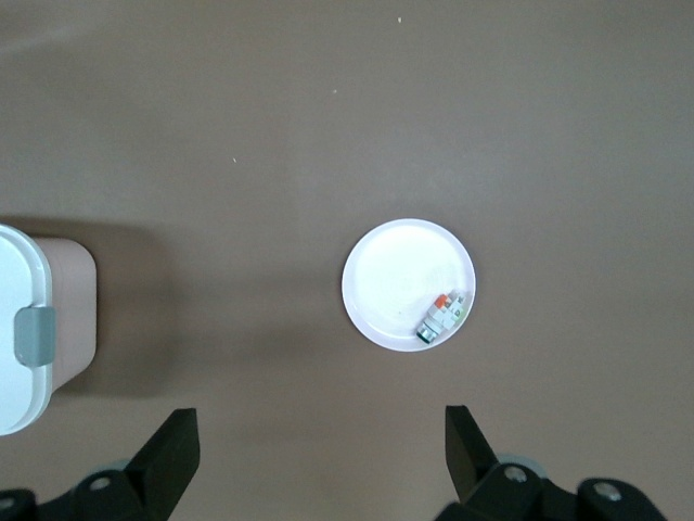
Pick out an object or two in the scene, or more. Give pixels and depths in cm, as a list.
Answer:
- box (22,327): 45.2 cm

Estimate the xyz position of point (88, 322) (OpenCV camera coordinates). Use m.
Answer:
(-0.361, 0.084, 0.576)

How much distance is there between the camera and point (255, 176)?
1.926 ft

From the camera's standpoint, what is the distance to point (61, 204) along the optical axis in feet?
1.949

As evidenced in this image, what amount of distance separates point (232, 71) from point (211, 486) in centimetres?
60.6

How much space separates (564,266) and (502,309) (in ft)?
0.349

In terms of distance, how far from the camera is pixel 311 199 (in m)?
0.589

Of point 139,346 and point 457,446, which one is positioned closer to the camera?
point 457,446

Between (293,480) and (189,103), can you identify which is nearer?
(189,103)

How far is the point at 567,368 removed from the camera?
1.986ft

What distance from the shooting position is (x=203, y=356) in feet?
2.006

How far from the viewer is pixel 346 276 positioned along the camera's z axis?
58.4 centimetres

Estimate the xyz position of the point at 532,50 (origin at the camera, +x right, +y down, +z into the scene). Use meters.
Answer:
(0.250, -0.288, 0.567)

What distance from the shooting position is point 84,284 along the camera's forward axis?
56.0 cm

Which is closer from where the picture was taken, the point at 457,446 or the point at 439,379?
the point at 457,446

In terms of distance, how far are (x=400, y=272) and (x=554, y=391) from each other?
11.27 inches

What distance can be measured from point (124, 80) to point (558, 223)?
2.096 ft

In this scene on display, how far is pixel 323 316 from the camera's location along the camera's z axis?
604 mm
